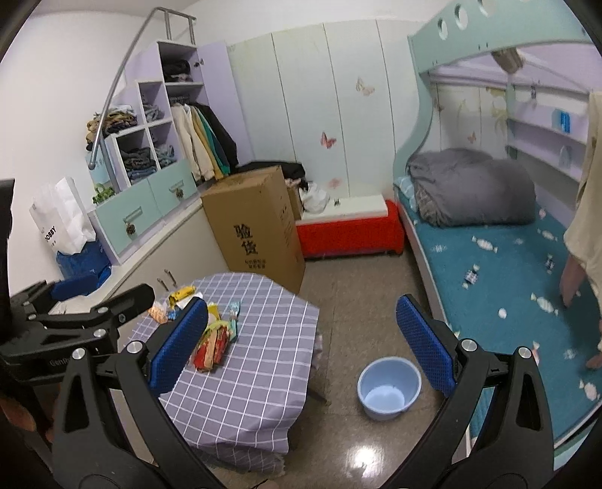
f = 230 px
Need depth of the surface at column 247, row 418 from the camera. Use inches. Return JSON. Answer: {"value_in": 12.6}
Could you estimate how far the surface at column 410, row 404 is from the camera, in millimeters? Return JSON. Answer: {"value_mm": 576}
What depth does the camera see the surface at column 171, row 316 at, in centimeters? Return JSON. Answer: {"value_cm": 54.6}
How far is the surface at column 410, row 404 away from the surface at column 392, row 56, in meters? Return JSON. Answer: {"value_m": 2.018}
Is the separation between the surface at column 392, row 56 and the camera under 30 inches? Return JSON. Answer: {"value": false}
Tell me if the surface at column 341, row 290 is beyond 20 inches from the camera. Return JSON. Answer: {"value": true}
